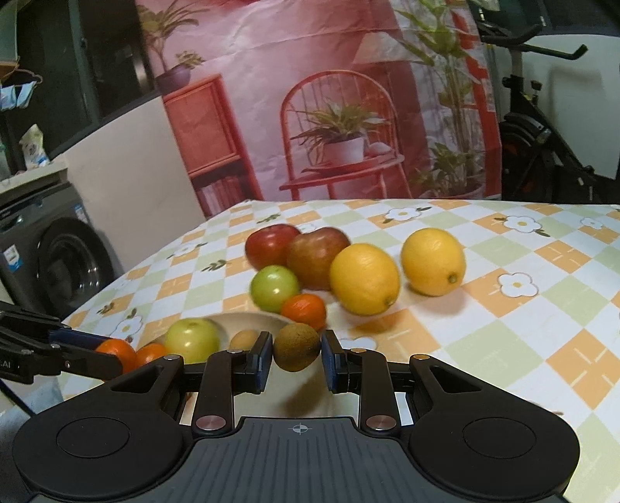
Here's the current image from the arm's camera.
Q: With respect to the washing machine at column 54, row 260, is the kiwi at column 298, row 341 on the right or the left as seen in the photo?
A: right
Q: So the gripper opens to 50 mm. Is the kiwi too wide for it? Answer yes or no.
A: No.
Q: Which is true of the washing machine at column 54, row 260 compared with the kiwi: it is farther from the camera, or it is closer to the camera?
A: farther
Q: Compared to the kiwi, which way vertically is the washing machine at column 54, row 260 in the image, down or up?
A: up
